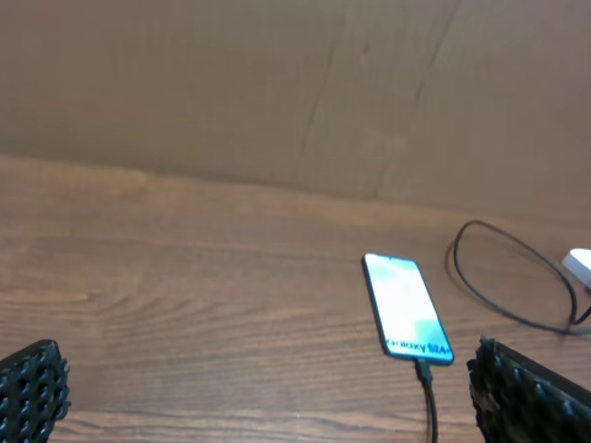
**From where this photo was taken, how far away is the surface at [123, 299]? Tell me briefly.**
Roughly 39 cm from the viewpoint.

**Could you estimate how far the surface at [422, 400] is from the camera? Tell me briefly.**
Looks like 39 cm.

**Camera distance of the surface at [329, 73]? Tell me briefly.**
56 cm from the camera.

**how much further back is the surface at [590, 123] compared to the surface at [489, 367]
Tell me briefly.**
It's 59 cm farther away.

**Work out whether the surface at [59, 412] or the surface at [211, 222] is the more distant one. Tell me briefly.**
The surface at [211, 222] is more distant.

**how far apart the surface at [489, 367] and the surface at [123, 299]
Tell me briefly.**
Roughly 37 cm.

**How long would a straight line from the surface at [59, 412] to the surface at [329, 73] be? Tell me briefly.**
It comes to 54 cm.

